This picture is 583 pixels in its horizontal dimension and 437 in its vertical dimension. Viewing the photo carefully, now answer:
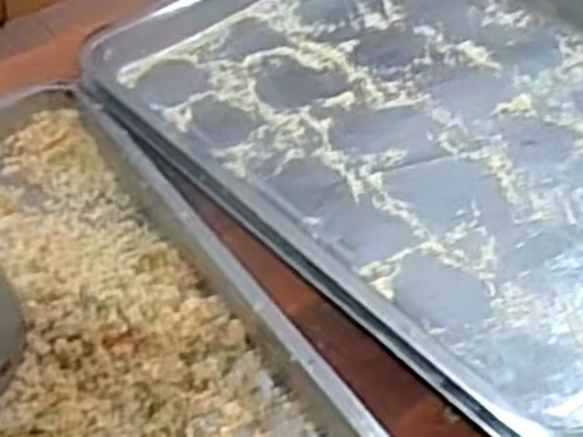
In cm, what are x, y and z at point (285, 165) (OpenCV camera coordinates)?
(-0.5, -4.3, 75.7)

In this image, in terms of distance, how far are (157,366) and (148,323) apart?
2.8cm

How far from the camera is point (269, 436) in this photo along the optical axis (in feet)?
1.915

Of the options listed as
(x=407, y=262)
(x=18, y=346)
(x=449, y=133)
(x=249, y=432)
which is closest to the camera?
(x=18, y=346)

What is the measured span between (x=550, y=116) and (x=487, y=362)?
0.268m

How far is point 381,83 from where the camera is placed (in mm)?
822

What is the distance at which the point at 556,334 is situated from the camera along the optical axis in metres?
0.596

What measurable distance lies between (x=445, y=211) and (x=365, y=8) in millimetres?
295

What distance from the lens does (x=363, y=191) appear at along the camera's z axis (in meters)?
0.723

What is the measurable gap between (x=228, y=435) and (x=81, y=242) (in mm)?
215

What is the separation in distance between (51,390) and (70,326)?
0.041 metres

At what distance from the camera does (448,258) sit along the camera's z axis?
66.0 centimetres

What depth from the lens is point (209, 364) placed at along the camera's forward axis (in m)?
0.621

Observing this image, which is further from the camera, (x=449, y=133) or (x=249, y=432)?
(x=449, y=133)

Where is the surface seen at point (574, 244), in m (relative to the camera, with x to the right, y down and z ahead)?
(0.202, 0.019, 0.659)

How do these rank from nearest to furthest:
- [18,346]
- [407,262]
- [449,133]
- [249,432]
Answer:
[18,346]
[249,432]
[407,262]
[449,133]

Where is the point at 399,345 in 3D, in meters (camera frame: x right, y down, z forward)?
(0.066, 0.079, 0.563)

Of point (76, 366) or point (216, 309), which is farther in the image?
point (216, 309)

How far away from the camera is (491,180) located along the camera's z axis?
717 millimetres

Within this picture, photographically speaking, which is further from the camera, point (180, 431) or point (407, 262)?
point (407, 262)

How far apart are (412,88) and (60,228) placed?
0.323 metres

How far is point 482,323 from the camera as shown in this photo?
60.8cm

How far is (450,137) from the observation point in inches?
29.93
